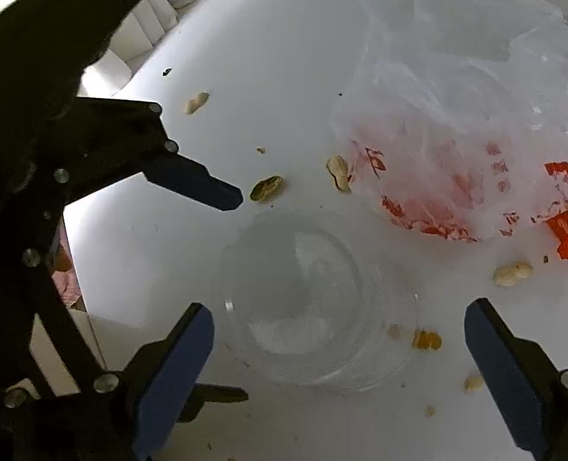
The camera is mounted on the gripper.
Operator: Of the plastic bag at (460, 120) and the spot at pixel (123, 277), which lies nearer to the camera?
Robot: plastic bag at (460, 120)
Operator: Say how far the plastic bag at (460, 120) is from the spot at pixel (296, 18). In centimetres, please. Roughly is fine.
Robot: 22
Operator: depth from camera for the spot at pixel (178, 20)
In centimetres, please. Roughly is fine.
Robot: 37
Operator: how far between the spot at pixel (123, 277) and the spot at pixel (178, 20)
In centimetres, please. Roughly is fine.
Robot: 30
